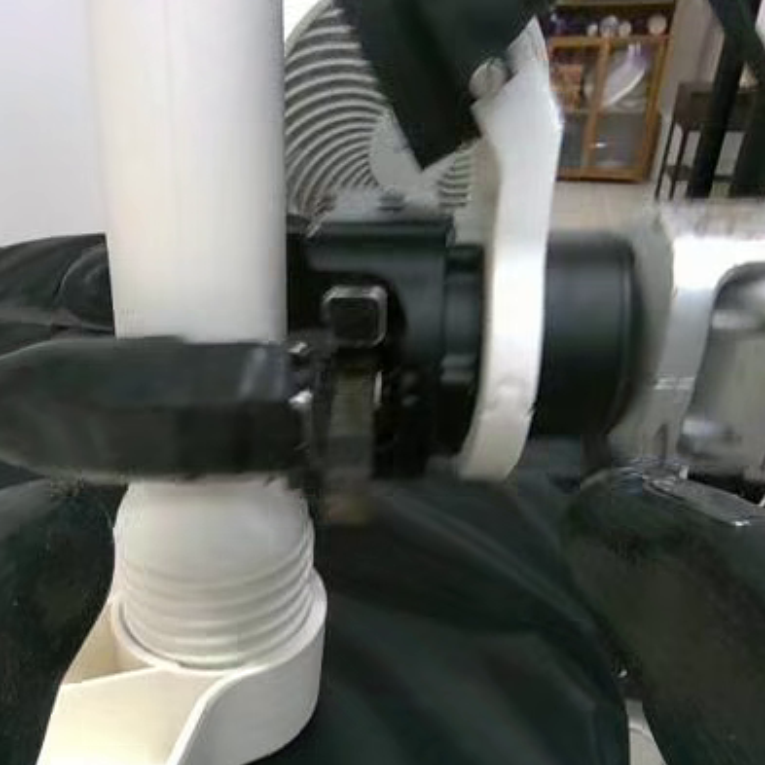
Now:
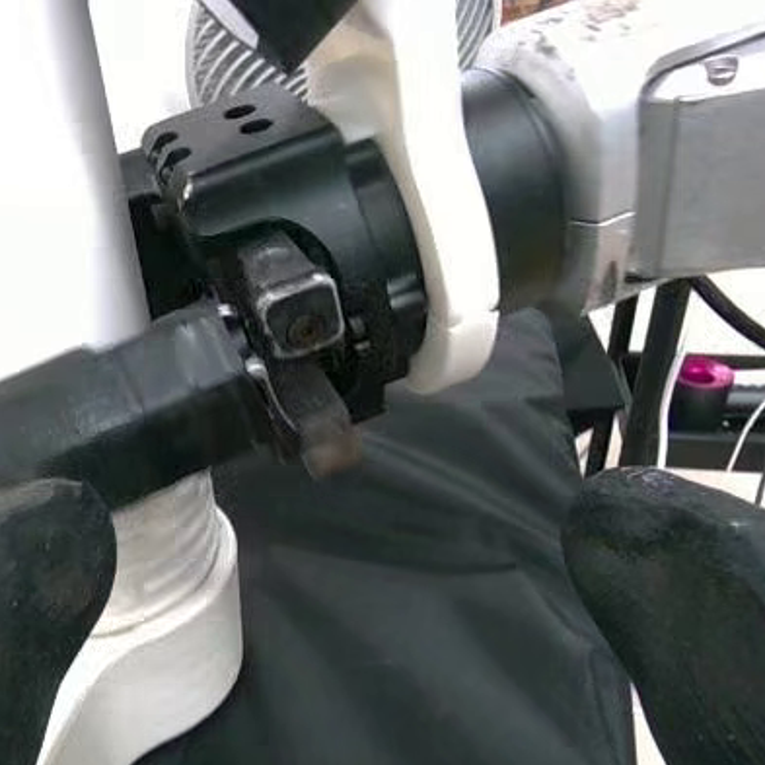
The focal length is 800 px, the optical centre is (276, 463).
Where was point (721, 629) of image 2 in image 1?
on the gripper
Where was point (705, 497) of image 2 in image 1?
on the gripper
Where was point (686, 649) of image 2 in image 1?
on the gripper
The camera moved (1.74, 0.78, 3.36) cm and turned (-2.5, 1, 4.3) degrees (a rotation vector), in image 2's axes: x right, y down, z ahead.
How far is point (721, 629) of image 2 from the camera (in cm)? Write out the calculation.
Same point in image 1: it moves with the camera, so can't triangulate
Estimated depth: about 7.2 cm
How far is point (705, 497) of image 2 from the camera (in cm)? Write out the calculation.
Same point in image 1: it moves with the camera, so can't triangulate
Estimated depth: about 8.0 cm
